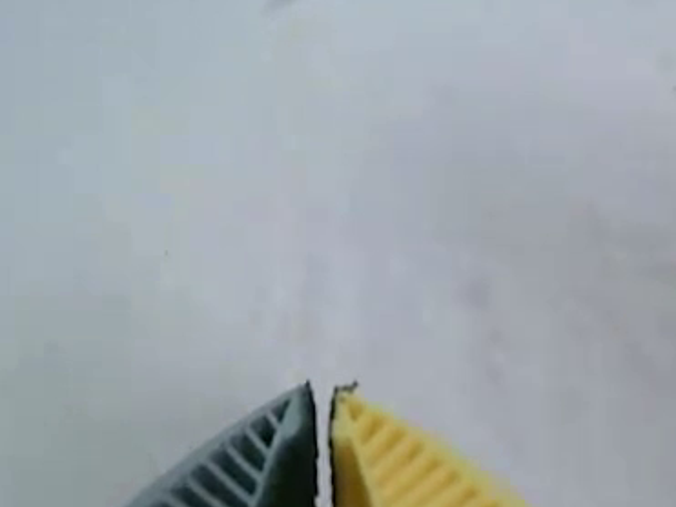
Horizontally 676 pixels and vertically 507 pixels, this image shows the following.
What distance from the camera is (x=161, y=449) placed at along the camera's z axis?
208mm

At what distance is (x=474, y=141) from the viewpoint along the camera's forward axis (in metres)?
0.23

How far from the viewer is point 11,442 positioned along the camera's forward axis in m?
0.22

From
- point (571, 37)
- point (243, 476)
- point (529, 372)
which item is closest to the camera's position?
point (243, 476)

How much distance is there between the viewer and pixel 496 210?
0.22 metres

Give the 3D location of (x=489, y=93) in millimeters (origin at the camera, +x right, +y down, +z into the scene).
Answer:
(43, -46, 234)

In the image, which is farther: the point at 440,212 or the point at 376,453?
the point at 440,212

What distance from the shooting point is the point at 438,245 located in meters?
0.22

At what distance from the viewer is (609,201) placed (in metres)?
0.21

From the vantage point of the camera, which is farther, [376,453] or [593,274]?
[593,274]

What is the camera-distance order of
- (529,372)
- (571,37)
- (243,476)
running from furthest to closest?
(571,37) → (529,372) → (243,476)

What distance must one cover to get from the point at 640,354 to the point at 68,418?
0.15 m

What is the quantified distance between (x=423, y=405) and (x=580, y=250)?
56 millimetres

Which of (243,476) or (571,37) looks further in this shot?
(571,37)

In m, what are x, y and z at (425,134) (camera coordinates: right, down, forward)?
(0.025, -0.034, 0.233)

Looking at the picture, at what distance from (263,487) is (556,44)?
176 millimetres

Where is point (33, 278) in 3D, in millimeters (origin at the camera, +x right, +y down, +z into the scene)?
(-90, 7, 247)

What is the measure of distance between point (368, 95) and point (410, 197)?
0.04m

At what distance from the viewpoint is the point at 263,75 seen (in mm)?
262

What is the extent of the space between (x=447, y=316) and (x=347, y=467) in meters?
0.09

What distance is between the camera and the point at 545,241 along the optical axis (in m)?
0.21

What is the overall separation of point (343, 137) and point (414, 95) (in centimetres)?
2.4

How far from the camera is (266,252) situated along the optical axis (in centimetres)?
22.9
